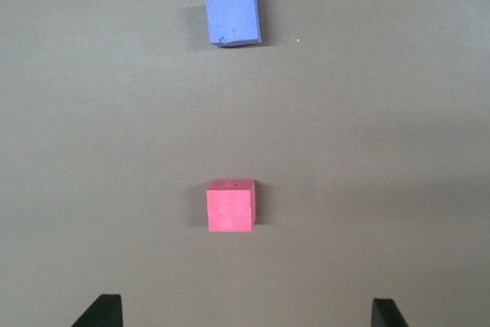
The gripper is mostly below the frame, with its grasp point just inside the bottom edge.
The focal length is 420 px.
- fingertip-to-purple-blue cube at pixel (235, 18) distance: 17.2 inches
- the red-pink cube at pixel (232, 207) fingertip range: 16.2 inches
